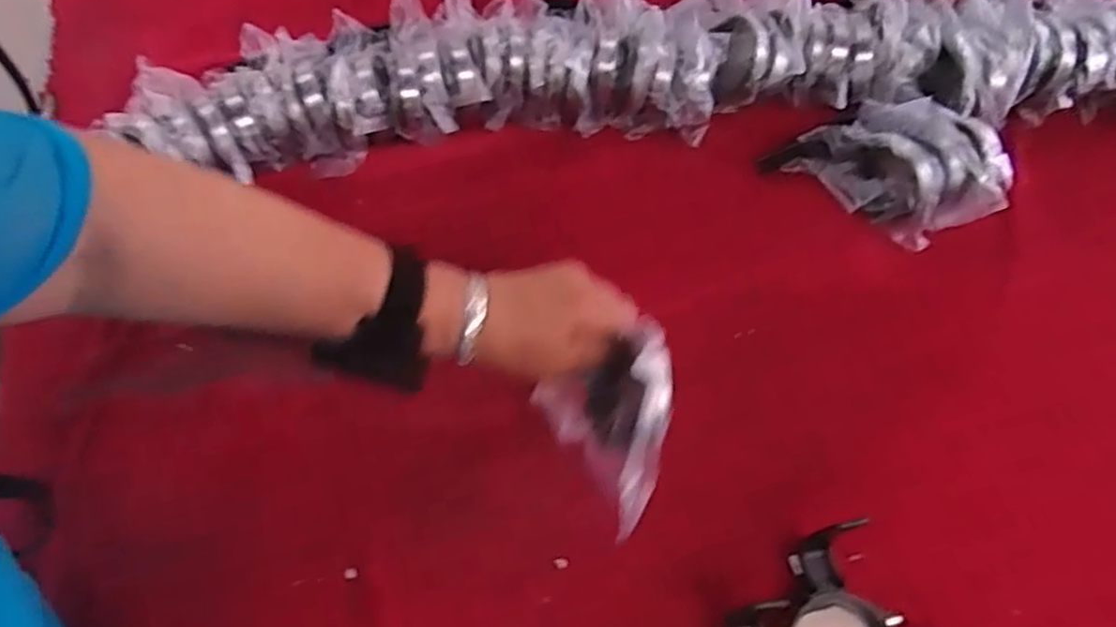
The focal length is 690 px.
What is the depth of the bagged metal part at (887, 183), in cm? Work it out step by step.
Edge pixels: (759, 162), (1013, 177)
Physical size: about 21.4 cm
Size in the image = sqrt((1013 - 759)^2 + (177 - 162)^2) = 254 px
Depth = focal length * physical size / size in the image = 690 * 21.4 / 254 = 58.1 cm
